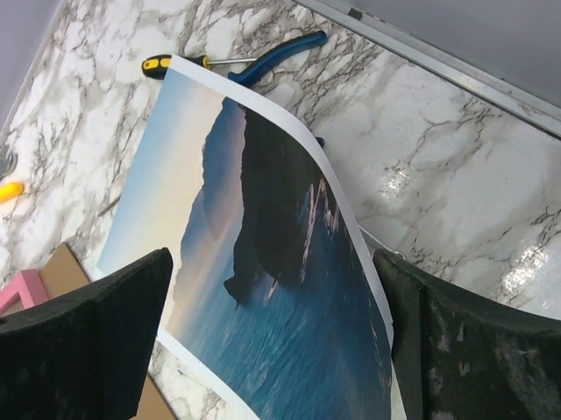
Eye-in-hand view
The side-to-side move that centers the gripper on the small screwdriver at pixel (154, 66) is 13.6cm to the left.
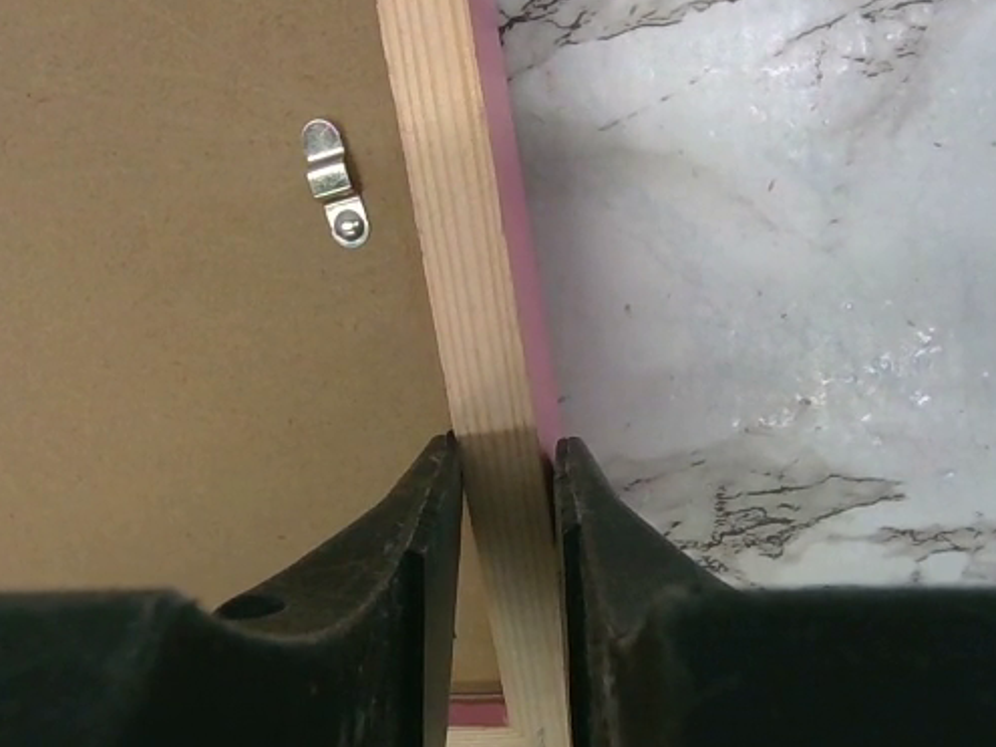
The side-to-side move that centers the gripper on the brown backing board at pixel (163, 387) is 7.8cm to the left.
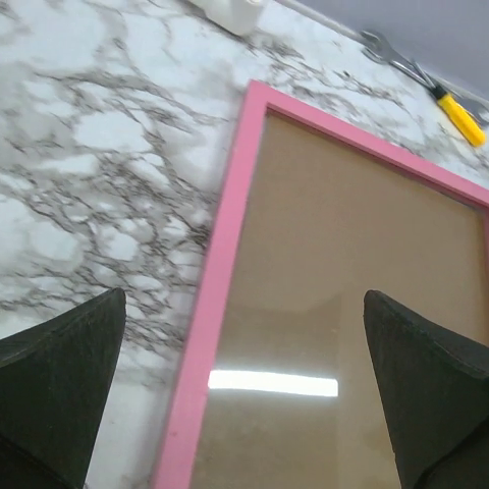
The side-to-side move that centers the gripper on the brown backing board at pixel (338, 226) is 8.0cm to the right.
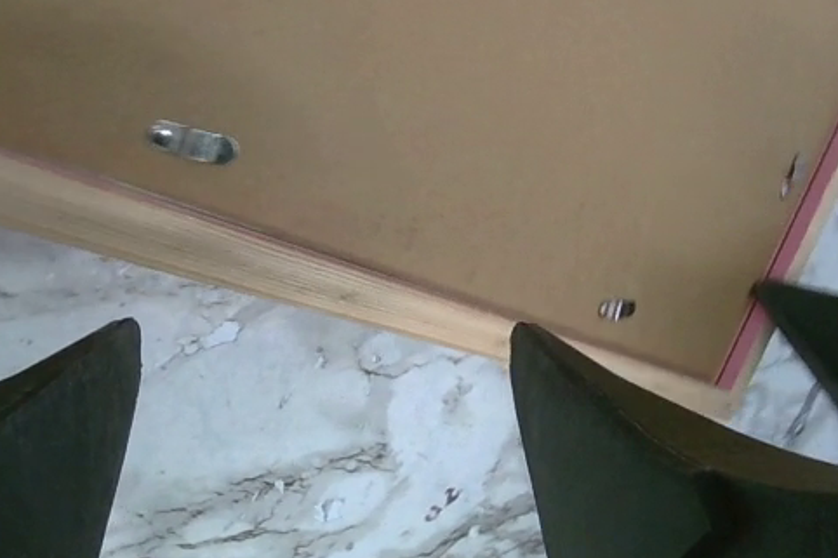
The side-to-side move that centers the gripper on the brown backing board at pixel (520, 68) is 6.2cm to the right.
